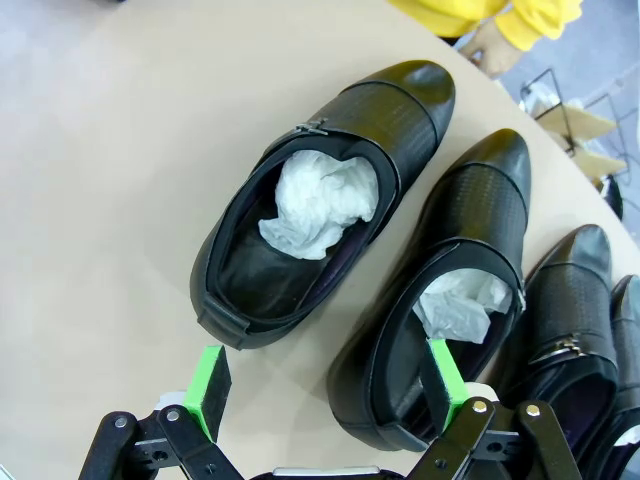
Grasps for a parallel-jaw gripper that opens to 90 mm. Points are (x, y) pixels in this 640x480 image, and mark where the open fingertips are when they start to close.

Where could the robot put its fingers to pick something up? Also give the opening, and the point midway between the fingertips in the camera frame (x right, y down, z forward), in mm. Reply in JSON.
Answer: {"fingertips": [[285, 123], [388, 225]], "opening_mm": 87, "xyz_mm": [10, -44, 210]}

